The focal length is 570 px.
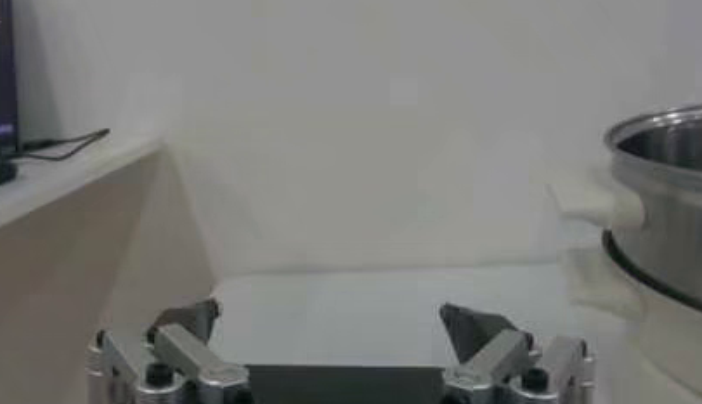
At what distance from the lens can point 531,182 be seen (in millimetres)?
721

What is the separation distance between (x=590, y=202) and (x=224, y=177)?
0.526m

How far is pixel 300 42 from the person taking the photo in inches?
28.04

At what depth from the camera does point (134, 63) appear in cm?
75.0

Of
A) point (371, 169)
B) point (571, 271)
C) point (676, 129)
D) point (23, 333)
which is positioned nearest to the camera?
point (571, 271)

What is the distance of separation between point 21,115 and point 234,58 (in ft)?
1.124

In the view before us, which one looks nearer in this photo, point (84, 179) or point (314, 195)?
point (84, 179)

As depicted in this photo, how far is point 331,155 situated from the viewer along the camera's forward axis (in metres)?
0.746

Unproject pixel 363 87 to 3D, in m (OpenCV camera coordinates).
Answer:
(0.014, -0.144, 0.717)

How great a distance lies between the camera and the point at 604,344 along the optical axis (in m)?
0.546

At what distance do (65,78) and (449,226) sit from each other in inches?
22.42

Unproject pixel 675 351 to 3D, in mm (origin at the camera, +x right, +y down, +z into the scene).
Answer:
(189, 87, 352)

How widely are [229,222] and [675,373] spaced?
0.571 meters

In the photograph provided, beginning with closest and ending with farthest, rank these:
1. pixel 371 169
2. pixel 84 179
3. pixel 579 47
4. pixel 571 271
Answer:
pixel 571 271 < pixel 84 179 < pixel 579 47 < pixel 371 169

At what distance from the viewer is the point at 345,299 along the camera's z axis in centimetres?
69.5

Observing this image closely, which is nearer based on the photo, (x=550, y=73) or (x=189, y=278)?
(x=550, y=73)

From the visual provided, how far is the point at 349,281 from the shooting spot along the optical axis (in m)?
0.733

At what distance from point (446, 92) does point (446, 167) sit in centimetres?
9.3

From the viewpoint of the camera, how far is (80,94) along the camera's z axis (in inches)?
30.45

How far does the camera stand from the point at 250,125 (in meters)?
0.750

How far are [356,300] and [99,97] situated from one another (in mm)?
452

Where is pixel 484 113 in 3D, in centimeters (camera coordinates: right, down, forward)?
(16.1, -10.8, 70.5)

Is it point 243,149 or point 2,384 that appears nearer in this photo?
point 243,149
